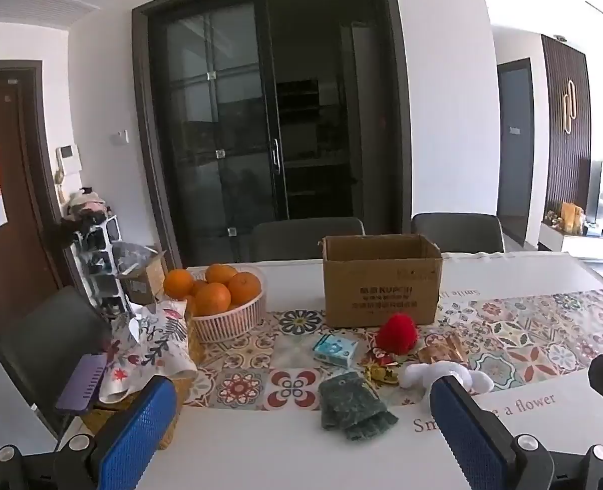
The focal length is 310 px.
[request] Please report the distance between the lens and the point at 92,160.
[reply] 5.5 feet.
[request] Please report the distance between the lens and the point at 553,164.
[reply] 7.1 feet.
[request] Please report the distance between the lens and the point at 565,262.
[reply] 2.6 feet.
